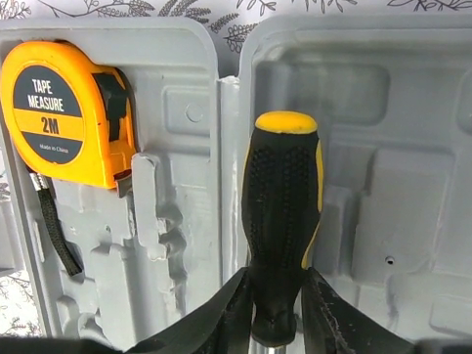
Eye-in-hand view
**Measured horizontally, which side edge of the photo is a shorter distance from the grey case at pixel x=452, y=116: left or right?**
right

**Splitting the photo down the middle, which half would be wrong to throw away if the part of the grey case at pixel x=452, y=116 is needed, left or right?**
right

